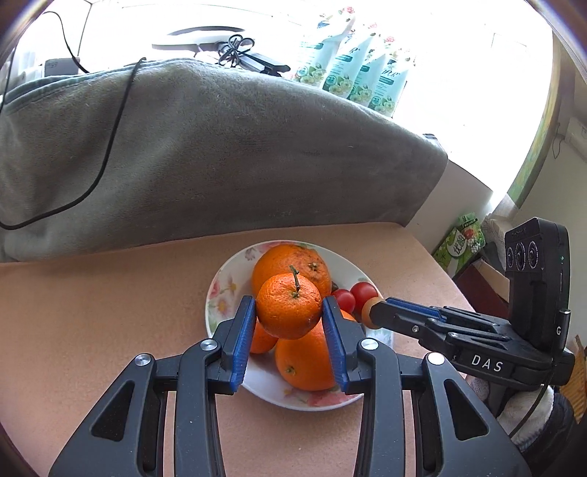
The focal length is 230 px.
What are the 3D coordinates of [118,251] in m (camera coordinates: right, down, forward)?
(-0.187, 0.008, 0.194)

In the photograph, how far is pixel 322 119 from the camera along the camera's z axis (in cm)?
19.9

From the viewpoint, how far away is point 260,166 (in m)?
0.21

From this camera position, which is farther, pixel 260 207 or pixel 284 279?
pixel 260 207

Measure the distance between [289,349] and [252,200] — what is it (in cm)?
15.7

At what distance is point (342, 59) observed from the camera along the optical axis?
320 mm

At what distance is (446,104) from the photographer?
1157 mm

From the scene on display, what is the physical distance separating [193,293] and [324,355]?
0.14 metres

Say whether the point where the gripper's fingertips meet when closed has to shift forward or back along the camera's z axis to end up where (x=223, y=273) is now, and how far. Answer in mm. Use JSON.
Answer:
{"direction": "forward", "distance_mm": 69}

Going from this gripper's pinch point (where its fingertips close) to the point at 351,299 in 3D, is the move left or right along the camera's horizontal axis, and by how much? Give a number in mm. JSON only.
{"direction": "right", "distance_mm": 56}

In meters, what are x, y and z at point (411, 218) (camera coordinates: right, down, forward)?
(0.259, -0.055, 0.429)

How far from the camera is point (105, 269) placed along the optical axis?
17.8 cm

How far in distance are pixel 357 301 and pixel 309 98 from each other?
20.2 cm

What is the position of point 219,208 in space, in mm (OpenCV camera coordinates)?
(-72, -36, 222)

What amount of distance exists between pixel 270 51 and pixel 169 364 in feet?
1.71

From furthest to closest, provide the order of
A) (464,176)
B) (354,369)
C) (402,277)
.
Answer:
(464,176) → (402,277) → (354,369)

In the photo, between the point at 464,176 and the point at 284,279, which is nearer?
the point at 284,279

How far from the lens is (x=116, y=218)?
0.16m

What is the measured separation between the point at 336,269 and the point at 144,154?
228 mm

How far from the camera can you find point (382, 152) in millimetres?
267

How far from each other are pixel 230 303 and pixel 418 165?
347mm

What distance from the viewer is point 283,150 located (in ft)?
0.68

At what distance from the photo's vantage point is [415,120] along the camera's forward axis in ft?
3.96

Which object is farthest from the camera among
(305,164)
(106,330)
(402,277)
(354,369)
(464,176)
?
(464,176)

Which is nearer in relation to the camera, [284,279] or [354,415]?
[284,279]

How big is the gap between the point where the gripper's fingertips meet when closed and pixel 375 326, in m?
0.08

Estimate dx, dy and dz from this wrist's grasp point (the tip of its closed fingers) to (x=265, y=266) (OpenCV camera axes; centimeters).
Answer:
(-2.0, -1.6, 6.0)
